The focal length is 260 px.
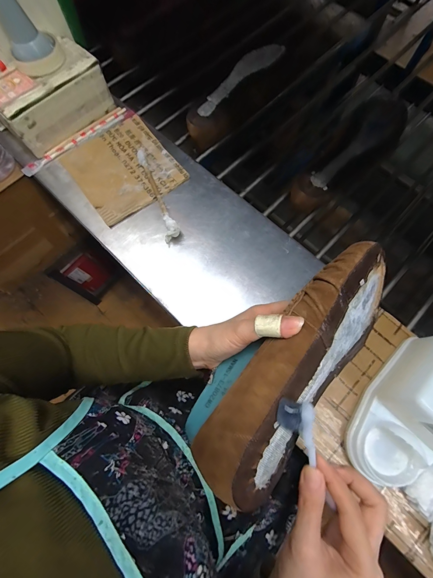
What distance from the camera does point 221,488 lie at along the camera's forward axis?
0.640 feet

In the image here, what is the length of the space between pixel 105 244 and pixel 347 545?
0.471 metres

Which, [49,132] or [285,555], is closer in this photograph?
[285,555]

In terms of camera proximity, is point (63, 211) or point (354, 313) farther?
point (63, 211)

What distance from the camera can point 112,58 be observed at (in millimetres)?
664

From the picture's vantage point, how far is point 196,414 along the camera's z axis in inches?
10.40

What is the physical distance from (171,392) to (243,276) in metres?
0.210

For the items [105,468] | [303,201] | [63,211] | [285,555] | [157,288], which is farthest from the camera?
[63,211]

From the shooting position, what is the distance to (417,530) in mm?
322

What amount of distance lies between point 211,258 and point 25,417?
1.061ft

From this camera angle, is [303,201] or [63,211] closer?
[303,201]

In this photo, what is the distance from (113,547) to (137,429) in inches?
3.17

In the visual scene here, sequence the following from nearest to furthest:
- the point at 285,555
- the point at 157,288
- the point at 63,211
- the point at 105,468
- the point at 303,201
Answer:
the point at 105,468 < the point at 285,555 < the point at 157,288 < the point at 303,201 < the point at 63,211

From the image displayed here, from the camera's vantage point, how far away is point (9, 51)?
0.479m

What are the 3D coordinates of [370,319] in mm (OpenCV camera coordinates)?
(162, 33, 279)

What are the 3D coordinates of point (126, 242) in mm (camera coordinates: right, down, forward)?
(-156, -80, 458)

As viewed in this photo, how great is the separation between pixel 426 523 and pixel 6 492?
1.456 ft

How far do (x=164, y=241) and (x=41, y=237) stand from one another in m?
0.533

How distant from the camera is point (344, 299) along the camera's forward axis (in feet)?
0.762

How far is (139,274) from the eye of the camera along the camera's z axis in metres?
0.436

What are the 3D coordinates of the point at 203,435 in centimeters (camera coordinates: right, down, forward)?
(-1.1, 12.9, 23.4)

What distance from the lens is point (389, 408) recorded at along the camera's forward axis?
0.321m

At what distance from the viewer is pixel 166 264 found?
0.445 m
